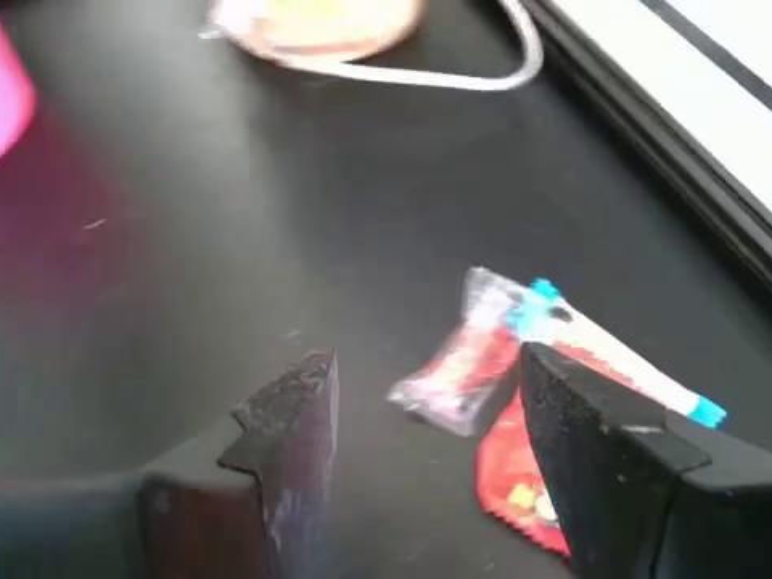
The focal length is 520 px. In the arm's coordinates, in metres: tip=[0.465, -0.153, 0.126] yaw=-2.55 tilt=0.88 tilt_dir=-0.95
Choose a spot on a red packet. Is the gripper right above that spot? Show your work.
Red packet: pixel (512, 489)
Going straight down, the gripper lands at: (409, 480)
Error right in the picture ~ 0.040 m
Error up in the picture ~ -0.005 m
Picture right, in the arm's axes = (cos(yaw), sin(yaw)) = (cos(-2.55), sin(-2.55)) = (-0.830, -0.558)
Picture up, in the arm's axes = (-sin(yaw), cos(yaw)) = (0.558, -0.830)
Move = error right * picture right + error up * picture up = 0.040 * (-0.830, -0.558) + (-0.005) * (0.558, -0.830) = (-0.036, -0.018) m
Target = tip + move = (0.465, -0.153) + (-0.036, -0.018) = (0.429, -0.171) m
Length of the move = sqrt((-0.036)**2 + (-0.018)**2) = 0.040 m
Lined up (within 0.02 m)? 0.040 >= 0.02, so no
